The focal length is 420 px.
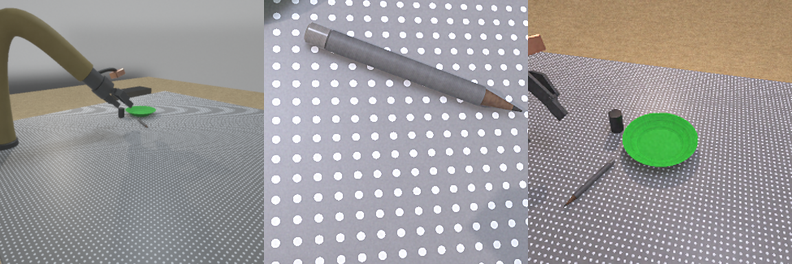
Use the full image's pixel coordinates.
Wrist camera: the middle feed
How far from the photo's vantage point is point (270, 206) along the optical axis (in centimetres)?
19.9

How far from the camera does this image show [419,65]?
0.219 m

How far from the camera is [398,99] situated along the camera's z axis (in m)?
0.224

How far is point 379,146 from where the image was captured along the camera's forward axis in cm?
21.5

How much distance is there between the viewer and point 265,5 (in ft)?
0.737

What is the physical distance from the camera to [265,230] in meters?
0.196

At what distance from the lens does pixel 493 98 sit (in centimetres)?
22.3

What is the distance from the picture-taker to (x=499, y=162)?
22.5cm

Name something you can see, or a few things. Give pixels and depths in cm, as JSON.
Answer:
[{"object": "marker", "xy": [403, 66], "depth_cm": 21.8}]
